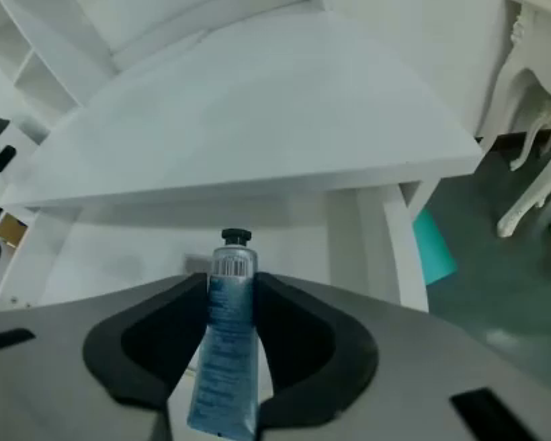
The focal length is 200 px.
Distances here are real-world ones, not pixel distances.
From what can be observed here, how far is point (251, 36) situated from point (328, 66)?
0.218 metres

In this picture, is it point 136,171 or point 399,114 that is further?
point 136,171

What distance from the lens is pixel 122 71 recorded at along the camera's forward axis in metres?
0.447

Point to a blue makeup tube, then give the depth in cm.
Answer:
(225, 359), 10.5 cm

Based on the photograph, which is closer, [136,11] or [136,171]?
[136,171]

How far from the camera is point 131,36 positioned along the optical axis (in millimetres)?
374

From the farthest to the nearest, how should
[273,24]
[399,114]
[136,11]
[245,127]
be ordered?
[136,11] → [273,24] → [245,127] → [399,114]

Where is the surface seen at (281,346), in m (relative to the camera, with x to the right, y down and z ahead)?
(0.005, 0.058, 0.091)

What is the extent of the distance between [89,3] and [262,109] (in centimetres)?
82.0

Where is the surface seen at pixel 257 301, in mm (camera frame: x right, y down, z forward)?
(-9, 47, 117)

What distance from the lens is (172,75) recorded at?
0.246m

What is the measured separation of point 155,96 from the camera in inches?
8.41

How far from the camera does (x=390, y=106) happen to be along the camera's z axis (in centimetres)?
10.5

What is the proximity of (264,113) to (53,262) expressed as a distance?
0.495 m

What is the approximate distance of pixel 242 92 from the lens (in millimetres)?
152

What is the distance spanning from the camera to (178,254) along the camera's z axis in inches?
9.63

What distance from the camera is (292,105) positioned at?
12.5 centimetres

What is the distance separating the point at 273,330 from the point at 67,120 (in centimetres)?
82.0
